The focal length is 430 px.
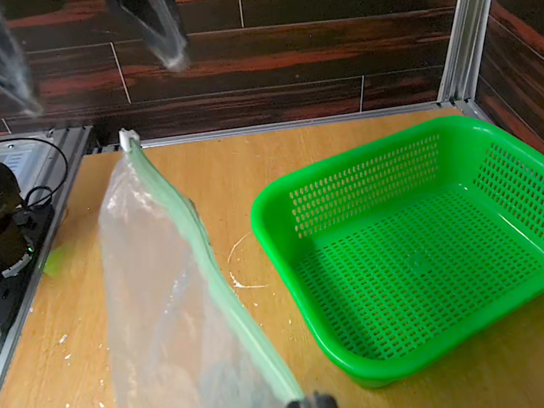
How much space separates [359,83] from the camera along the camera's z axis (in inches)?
33.08

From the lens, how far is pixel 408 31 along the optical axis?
0.782 metres

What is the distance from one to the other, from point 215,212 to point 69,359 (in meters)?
0.255

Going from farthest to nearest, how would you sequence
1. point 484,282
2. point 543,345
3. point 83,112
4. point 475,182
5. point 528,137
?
point 83,112
point 528,137
point 475,182
point 484,282
point 543,345

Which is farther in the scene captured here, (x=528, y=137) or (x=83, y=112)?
(x=83, y=112)

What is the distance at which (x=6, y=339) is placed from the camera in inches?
20.78

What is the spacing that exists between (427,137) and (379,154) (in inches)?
3.32

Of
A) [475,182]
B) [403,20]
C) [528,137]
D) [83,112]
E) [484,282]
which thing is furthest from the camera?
[83,112]

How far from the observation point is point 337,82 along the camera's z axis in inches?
32.79

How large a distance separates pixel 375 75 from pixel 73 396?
0.701 m

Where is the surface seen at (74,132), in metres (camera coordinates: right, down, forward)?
(-0.374, -0.130, 0.832)

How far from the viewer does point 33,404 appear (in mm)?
471

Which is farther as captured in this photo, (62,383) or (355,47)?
(355,47)

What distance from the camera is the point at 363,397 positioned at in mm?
438

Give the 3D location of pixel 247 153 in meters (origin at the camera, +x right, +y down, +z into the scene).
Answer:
(-0.039, -0.087, 0.751)

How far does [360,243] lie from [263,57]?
0.395 metres

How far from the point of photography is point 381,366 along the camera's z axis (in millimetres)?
355

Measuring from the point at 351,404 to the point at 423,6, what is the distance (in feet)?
2.136

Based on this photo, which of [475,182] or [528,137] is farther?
[528,137]

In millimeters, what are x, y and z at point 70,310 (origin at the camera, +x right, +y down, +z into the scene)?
(-246, 121, 549)

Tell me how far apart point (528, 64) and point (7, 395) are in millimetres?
806

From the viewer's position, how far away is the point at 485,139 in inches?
23.00

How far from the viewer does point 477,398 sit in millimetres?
428
